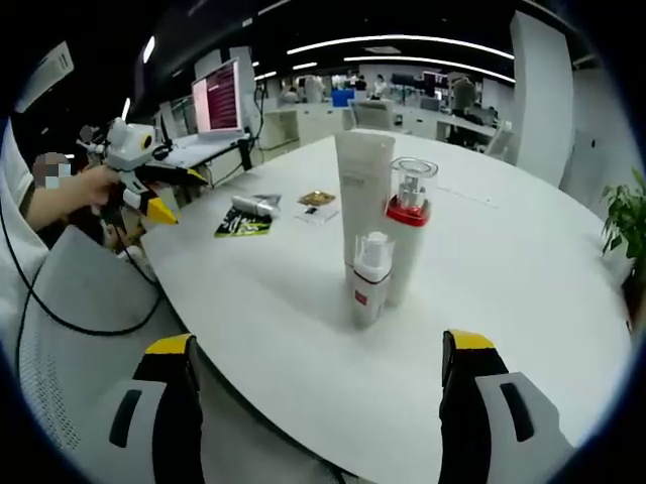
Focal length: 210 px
Do you think the small white bottle near (373, 251) or the monitor near (216, 91) is closer to the camera?
The small white bottle.
I'm about to grab the small white bottle near (373, 251). How wide is it? A rough figure will do.
About 3cm.
